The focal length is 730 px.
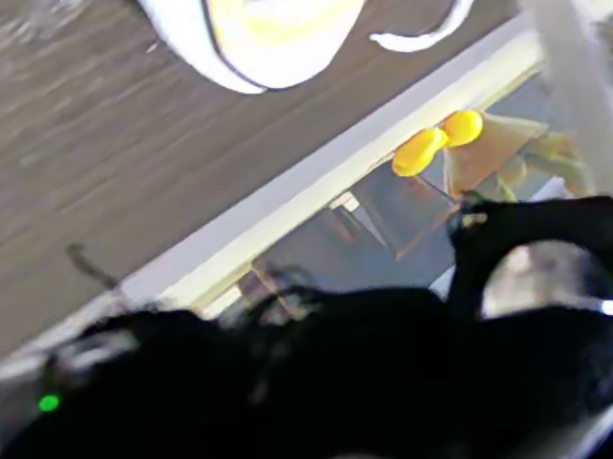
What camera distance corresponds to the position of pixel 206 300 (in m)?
0.519

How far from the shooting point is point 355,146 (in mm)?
539

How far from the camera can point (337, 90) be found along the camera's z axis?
0.467m

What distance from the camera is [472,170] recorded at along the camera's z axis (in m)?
0.555

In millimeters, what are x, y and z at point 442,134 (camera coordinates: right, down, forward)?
(108, -75, 566)

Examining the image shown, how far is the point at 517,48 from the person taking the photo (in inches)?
22.88

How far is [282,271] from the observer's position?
533 millimetres

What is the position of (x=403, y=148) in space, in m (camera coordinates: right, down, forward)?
(0.076, -0.062, 0.562)

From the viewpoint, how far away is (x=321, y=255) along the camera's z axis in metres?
0.534

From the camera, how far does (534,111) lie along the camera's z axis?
0.569 m

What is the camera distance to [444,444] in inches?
2.51
